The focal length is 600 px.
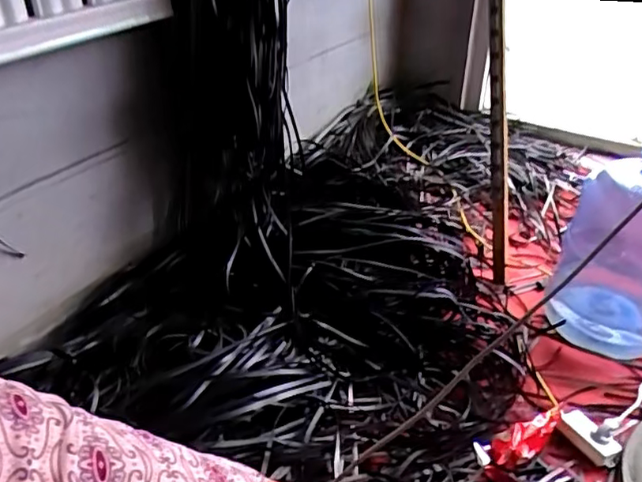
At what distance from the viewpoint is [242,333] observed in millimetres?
1133

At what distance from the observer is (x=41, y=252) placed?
1136mm

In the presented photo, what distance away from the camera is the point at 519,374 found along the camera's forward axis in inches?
45.47

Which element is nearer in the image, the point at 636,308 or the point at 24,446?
the point at 24,446

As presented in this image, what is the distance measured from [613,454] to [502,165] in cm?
64.9

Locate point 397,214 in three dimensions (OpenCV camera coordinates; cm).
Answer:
(18.1, -6.2, 139.3)

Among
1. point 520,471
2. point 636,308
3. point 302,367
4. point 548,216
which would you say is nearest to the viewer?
point 520,471

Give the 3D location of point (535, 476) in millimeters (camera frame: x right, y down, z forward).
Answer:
(356, 392, 977)

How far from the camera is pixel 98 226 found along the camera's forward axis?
1234mm

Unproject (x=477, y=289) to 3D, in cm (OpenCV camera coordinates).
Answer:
(37.7, 11.7, 142.1)

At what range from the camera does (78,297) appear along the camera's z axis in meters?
1.192

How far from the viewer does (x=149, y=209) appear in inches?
53.85

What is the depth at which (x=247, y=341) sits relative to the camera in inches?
43.64

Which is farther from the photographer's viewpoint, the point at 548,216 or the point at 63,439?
the point at 548,216

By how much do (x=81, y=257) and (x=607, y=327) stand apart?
1.127 meters

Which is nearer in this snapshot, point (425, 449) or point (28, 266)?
point (425, 449)

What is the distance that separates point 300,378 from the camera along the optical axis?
1.077 m

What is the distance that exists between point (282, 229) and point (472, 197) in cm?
75.0

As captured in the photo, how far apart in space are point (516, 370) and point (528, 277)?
1.293 ft

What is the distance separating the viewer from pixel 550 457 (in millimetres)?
1017

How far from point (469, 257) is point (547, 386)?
0.392 meters

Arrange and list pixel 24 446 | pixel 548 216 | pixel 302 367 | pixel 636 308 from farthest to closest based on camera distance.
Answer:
pixel 548 216 > pixel 636 308 > pixel 302 367 > pixel 24 446

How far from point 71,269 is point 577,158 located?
1669 mm
